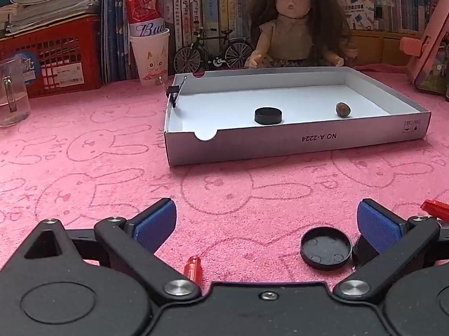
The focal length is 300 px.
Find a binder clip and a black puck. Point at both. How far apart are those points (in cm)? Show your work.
Binder clip: pixel (172, 93), depth ≈ 36.9 cm
Black puck: pixel (268, 115), depth ≈ 35.9 cm
Difference across the image ≈ 12.6 cm
Depth difference = 36.9 - 35.9 = 1.0 cm
Straight-line distance = sqrt(difference across the image^2 + depth difference^2) = sqrt(12.6^2 + 1.0^2) = 12.6 cm
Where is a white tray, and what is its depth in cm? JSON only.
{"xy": [294, 141], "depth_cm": 29.0}
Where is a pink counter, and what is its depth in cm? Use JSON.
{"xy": [70, 165], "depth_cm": 26.2}
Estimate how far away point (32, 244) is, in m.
0.066
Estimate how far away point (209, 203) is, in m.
0.227
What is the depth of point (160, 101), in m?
0.447
